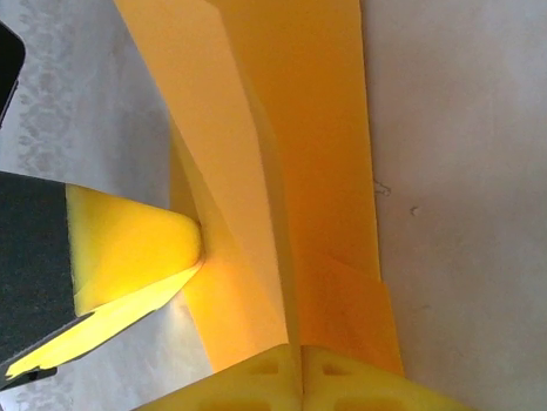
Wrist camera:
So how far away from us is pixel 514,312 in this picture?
68 millimeters.
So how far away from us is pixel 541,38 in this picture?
64 millimeters.
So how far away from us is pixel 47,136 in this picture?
350 millimeters.
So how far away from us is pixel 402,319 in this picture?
85 millimeters.
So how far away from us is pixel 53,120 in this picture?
336 millimeters.
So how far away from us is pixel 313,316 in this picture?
102 millimeters.
